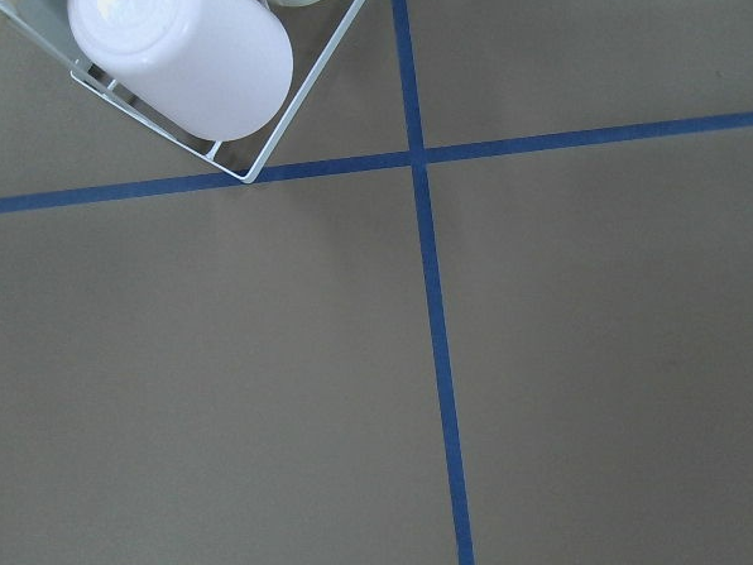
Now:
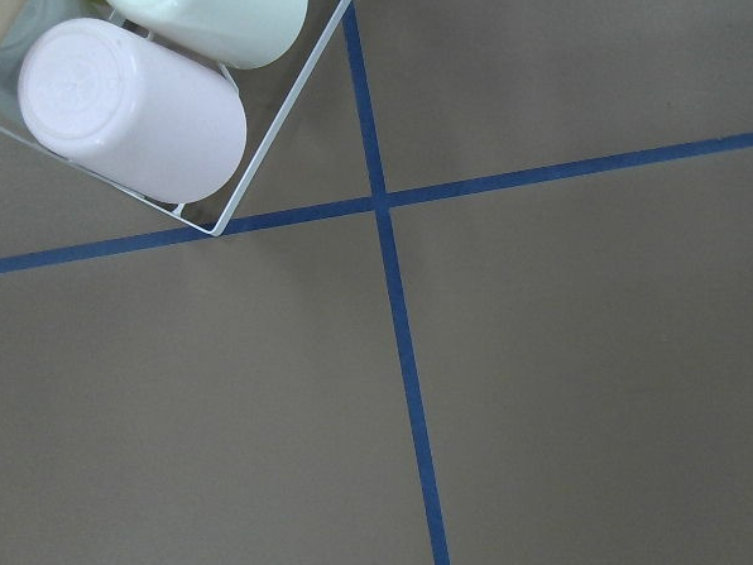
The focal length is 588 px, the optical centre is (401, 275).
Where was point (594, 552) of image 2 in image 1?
[615, 523]
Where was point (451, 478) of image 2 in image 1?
[475, 441]
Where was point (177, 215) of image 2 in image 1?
[210, 159]
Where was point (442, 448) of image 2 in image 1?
[468, 410]
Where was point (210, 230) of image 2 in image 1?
[243, 176]
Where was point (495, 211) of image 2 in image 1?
[535, 173]
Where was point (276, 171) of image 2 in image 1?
[312, 120]
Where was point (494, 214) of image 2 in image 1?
[533, 175]
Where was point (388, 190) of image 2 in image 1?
[426, 145]
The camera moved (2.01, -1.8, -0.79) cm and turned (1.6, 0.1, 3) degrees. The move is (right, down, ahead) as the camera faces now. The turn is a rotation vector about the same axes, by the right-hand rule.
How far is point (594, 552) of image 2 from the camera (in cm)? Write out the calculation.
Match in image 1: (615, 523)
Lens distortion: small
Without the rotation = (615, 523) rotated by (-1.6, -0.1, -3) degrees = (630, 531)
Disparity in x = 630 - 594 = 36 px
Pixels from centre = 630 - 401 = 229 px
Depth = (focal length * move right - pixels from centre * move ahead) / disparity = (588 * 2.01 - 229 * (-0.79)) / 36 = (1181.88 - (-180.91)) / 36 = 1362.79 / 36 = 37.9 cm
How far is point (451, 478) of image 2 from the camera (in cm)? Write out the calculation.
Match in image 1: (475, 441)
Lens distortion: small
Without the rotation = (475, 441) rotated by (-1.6, -0.1, -3) degrees = (484, 455)
Disparity in x = 484 - 451 = 33 px
Pixels from centre = 484 - 401 = 83 px
Depth = (focal length * move right - pixels from centre * move ahead) / disparity = (588 * 2.01 - 83 * (-0.79)) / 33 = (1181.88 - (-65.57)) / 33 = 1247.45 / 33 = 37.8 cm
